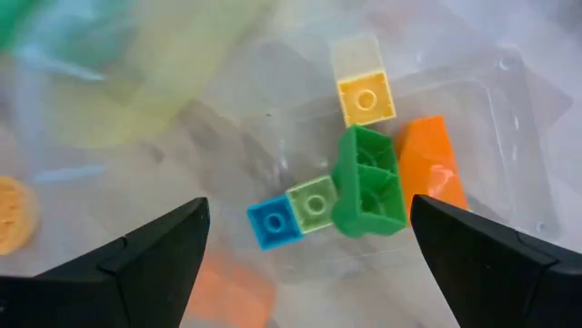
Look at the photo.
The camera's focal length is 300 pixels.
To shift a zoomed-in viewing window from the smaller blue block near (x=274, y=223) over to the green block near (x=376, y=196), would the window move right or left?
right
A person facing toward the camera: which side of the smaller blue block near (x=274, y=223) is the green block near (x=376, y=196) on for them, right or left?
left
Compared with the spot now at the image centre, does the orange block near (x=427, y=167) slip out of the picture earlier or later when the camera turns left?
earlier
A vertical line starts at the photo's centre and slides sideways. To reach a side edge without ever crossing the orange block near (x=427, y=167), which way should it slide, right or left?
left
